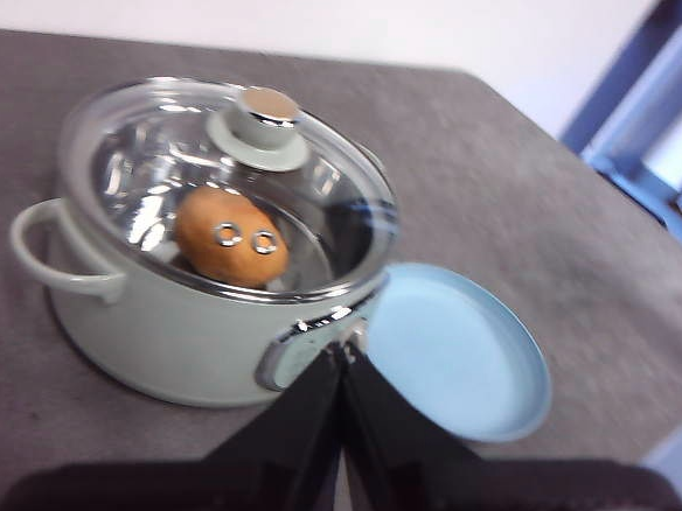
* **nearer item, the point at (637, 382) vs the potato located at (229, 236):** the potato located at (229, 236)
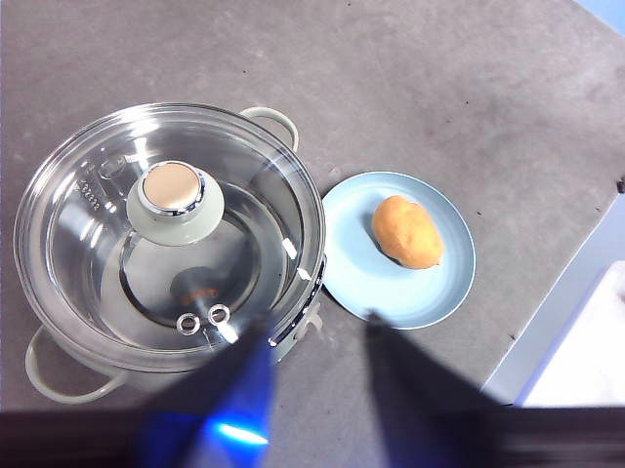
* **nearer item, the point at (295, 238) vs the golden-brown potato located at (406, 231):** the point at (295, 238)
